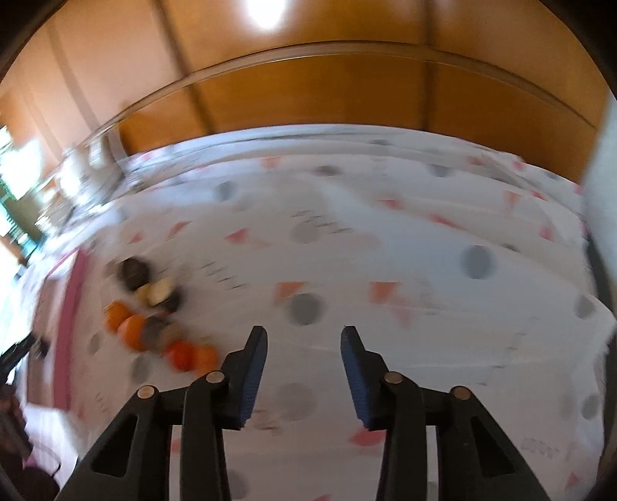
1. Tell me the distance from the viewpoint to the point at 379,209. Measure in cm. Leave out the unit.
22.1
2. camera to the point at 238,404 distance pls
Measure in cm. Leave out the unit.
6.7
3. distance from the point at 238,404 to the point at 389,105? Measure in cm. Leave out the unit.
38.8
